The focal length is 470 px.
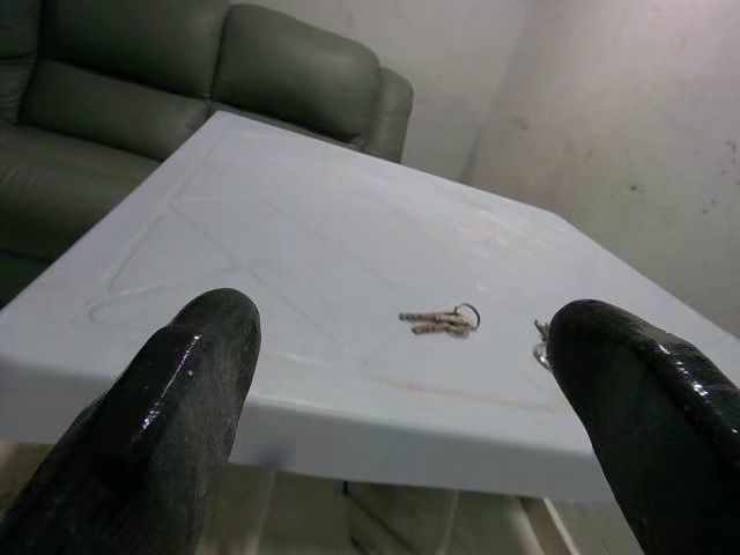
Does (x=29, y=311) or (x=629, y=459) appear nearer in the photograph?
(x=629, y=459)

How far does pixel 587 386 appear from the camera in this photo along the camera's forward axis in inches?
3.50

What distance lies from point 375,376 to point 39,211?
43.61 inches

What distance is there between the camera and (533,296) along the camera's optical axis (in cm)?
49.3

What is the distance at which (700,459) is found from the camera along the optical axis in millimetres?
62

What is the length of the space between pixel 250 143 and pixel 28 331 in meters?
0.545

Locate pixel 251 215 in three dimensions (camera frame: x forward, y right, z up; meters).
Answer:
(0.430, -0.115, 0.053)

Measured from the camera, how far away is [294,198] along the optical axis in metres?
0.526

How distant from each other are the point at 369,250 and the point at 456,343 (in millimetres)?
153

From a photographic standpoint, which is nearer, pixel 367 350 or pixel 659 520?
pixel 659 520

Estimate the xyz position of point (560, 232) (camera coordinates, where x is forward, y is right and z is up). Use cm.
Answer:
(88.2, 34.4, 7.6)

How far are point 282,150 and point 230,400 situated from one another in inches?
27.18

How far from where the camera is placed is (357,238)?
47.0cm

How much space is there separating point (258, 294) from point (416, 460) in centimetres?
14.2

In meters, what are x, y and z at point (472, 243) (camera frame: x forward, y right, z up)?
(0.609, 0.123, 0.039)

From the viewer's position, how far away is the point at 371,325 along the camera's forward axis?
317 millimetres

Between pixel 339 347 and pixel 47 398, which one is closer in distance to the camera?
pixel 47 398

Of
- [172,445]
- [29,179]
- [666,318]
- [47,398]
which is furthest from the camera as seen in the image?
[29,179]

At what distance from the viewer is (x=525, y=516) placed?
1199mm

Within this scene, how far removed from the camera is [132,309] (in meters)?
0.239

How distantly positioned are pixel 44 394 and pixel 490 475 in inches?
8.18

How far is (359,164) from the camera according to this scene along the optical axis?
825mm

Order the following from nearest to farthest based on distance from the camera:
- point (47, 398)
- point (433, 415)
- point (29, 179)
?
point (47, 398) → point (433, 415) → point (29, 179)
